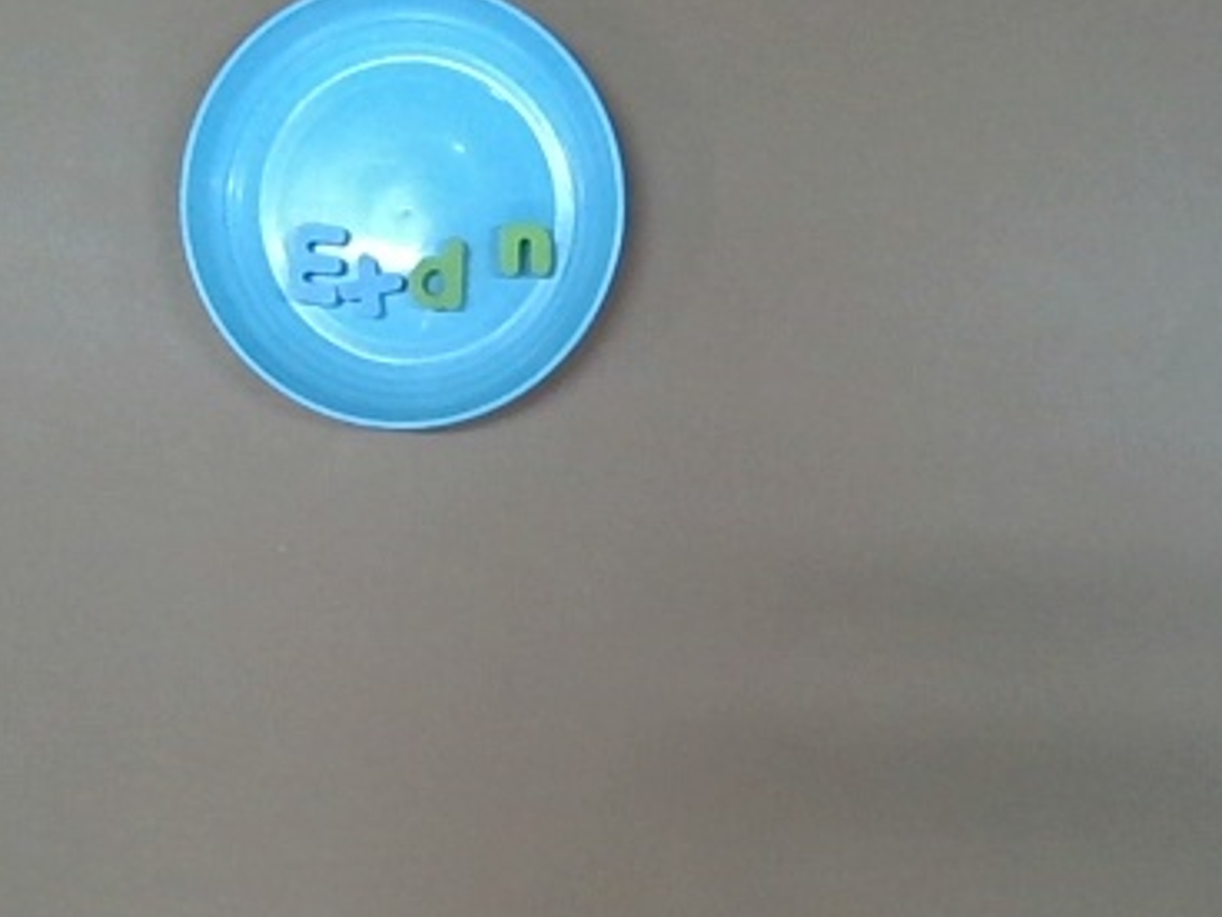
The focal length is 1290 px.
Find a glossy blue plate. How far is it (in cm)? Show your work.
Pixel: (403, 98)
Opposite edges: (180, 202), (625, 202)
Apparent size = 625 - 180 = 445 px
Physical size: about 20.0 cm
Depth = focal length * physical size / apparent size = 1290 * 20.0 / 445 = 58.0 cm
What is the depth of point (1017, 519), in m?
0.609
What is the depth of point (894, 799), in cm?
62.4
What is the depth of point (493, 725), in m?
0.625
